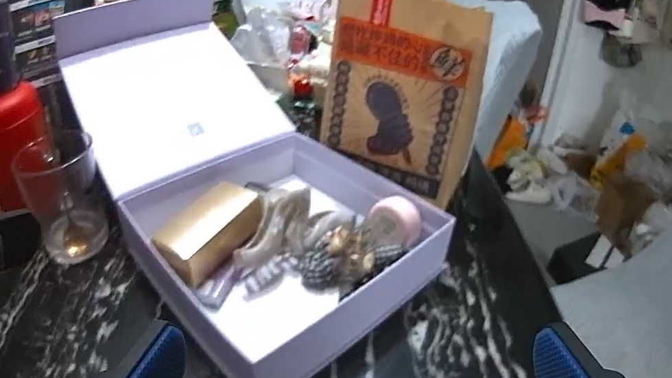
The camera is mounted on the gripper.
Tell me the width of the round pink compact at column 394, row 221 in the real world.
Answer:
around 0.054 m
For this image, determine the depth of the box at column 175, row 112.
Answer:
around 0.427 m
